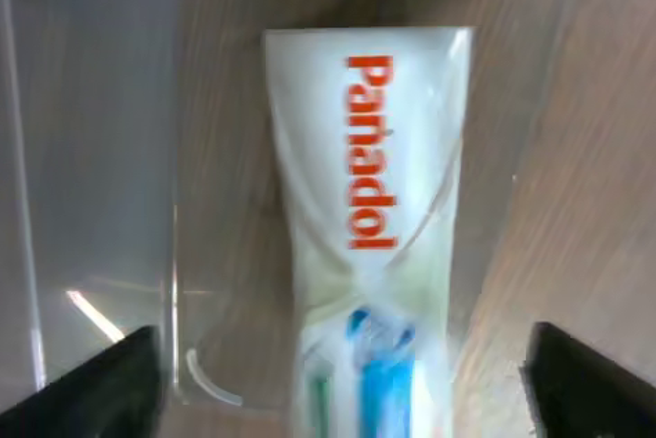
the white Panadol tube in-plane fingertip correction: Right: 5 millimetres, up: 47 millimetres.
